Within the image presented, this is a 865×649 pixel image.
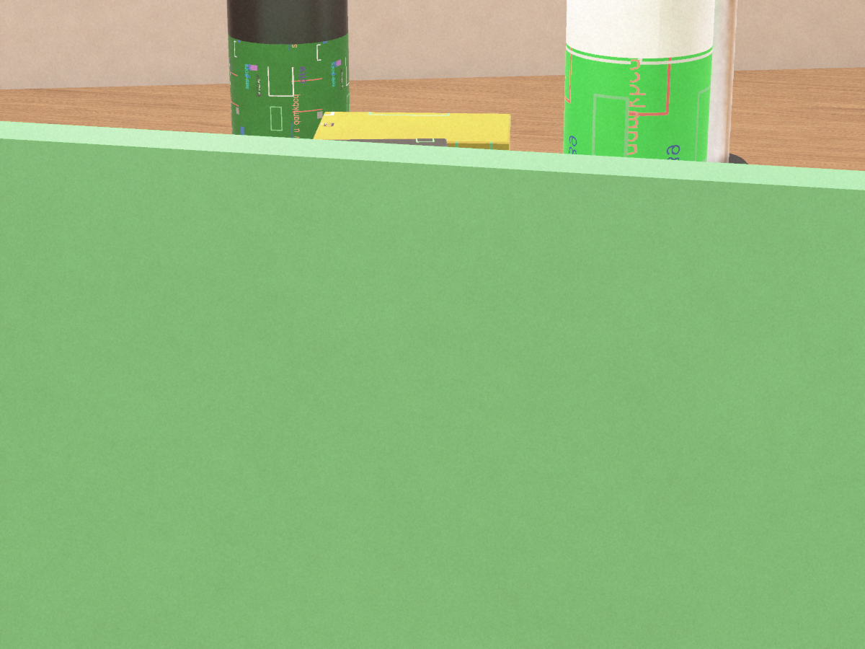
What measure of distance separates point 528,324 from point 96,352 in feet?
0.461

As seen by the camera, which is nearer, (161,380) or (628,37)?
(161,380)

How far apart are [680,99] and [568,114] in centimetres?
7.1

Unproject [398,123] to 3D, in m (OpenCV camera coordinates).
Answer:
(-0.017, -0.102, 0.954)

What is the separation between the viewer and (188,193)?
0.571m

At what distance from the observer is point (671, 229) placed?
1.774 feet

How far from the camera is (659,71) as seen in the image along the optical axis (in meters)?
1.095

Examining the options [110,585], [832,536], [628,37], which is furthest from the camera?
[628,37]

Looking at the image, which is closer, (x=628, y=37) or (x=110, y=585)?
(x=110, y=585)

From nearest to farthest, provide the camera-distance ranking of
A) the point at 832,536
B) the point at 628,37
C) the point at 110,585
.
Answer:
the point at 832,536, the point at 110,585, the point at 628,37

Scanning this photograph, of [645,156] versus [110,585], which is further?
[645,156]

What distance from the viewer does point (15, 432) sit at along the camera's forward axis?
0.614m

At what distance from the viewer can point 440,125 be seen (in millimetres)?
951

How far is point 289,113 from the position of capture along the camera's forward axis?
1.167 meters

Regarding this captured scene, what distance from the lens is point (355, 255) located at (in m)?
0.566

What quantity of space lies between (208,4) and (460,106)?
66.6 cm

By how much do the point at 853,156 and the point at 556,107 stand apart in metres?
0.727

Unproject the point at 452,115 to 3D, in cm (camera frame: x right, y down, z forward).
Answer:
(1.0, -10.8, 96.9)

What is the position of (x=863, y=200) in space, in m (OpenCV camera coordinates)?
(0.121, -0.035, 0.525)

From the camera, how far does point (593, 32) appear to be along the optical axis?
109.8 cm

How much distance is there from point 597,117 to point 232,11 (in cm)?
23.9

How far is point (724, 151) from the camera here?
4.301 feet

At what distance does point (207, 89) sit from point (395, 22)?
47.9 cm
